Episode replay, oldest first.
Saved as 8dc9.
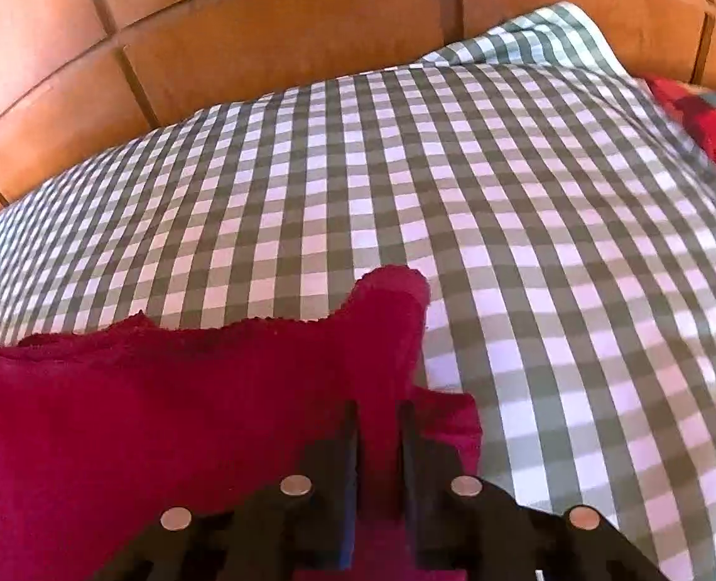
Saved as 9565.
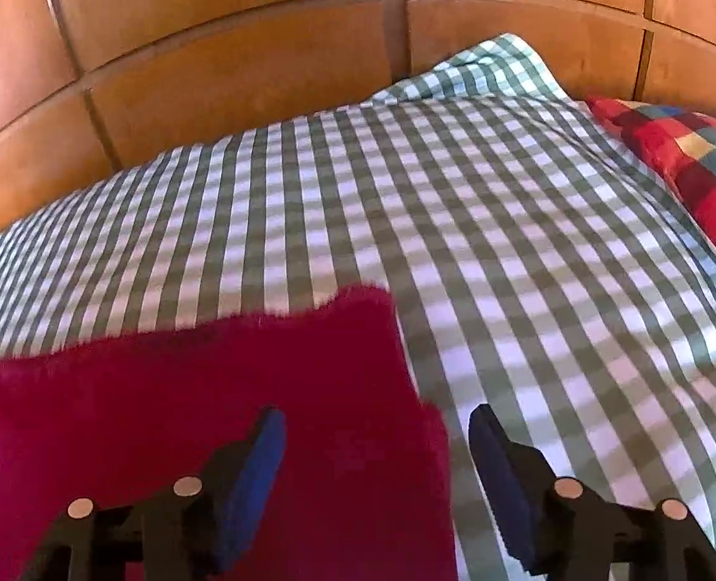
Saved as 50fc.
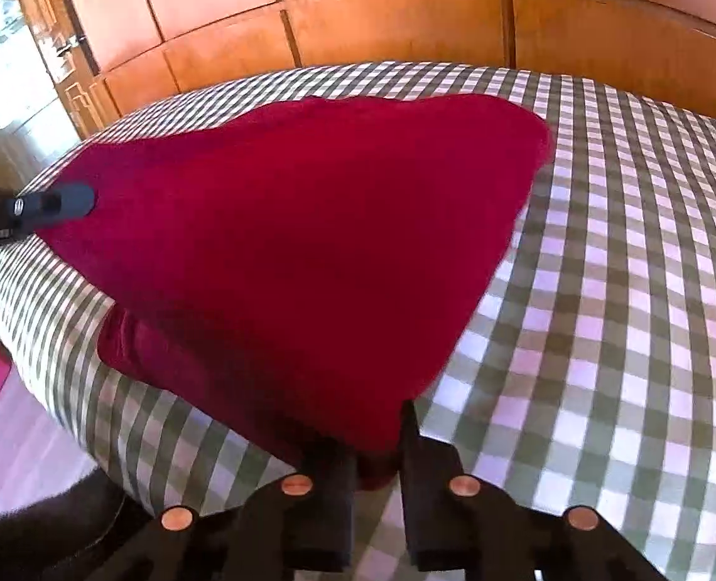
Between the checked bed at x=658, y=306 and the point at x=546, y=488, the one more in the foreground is the point at x=546, y=488.
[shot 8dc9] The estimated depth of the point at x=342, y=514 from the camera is 7.0 cm.
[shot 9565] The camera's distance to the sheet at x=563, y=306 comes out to 20.4 cm.
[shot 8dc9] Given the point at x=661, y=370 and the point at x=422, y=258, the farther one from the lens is the point at x=422, y=258.
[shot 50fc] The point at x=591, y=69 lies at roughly 40.8 cm from the camera.
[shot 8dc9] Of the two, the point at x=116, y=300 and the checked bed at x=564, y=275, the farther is the point at x=116, y=300.
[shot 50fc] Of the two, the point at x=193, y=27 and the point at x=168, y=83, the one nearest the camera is the point at x=193, y=27.
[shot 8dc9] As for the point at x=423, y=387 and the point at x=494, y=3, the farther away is the point at x=494, y=3.
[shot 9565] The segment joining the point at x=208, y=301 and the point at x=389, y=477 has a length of 16.7 cm.
